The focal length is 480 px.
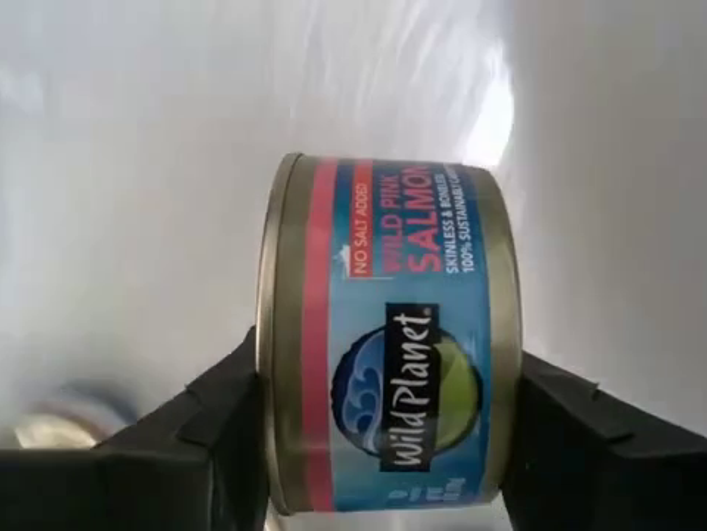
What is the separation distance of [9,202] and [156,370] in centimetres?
13.6

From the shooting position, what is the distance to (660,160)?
0.862 feet

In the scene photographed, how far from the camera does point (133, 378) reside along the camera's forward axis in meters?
0.31

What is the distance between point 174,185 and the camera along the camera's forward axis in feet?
0.90

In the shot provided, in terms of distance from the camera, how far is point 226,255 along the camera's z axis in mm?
284

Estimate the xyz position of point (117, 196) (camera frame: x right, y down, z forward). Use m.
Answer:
(-0.140, -0.041, 0.277)

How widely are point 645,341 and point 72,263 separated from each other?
0.35 m

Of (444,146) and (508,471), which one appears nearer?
(508,471)

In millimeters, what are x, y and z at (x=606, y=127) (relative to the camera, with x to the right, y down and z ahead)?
(134, -73, 259)

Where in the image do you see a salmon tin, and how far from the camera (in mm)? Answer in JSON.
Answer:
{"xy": [392, 375], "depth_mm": 80}

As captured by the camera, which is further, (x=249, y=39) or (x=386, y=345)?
(x=249, y=39)

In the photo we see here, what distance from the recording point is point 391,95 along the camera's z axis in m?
0.26

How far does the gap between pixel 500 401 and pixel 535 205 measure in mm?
211

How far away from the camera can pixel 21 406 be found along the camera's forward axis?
31.6 cm

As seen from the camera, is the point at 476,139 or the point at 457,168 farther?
the point at 476,139

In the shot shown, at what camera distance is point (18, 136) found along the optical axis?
27.0 centimetres

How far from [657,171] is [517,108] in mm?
84

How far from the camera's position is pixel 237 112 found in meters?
0.26
